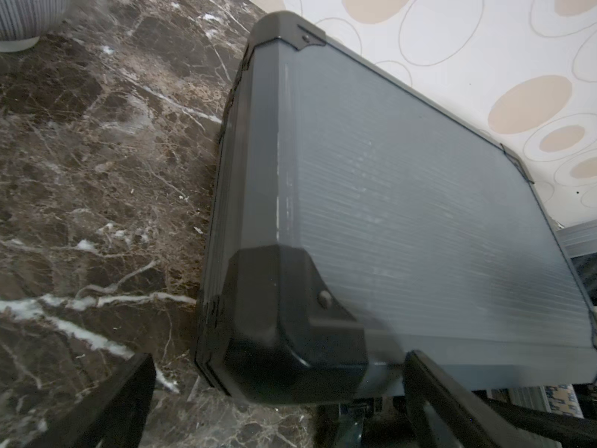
Prompt: If I'm looking through this camera, how far away is the surface at 101,327, in mm?
Response: 136 mm.

Prompt: What is the distance between the surface at 72,133 and the surface at 46,313, measured point to point, in mm?
Response: 114 mm.

Prompt: how far is it the surface at 101,327 to the surface at 233,406
I need it in mm.
Response: 92 mm.

Prompt: What's the camera's distance to the surface at 72,133, in mm?
Response: 163 mm.

Prompt: Estimate how far from the lens the surface at 46,313 is. I need it in mm.
Response: 126 mm.

Prompt: Need depth of the surface at 219,394 from the camera. I need it in mm.
Response: 155 mm.

Prompt: The surface at 309,234 and the surface at 558,212: which of them is farther from the lens?
Response: The surface at 558,212.

Prompt: More than 70 mm between the camera and the surface at 233,406?
Response: Yes.

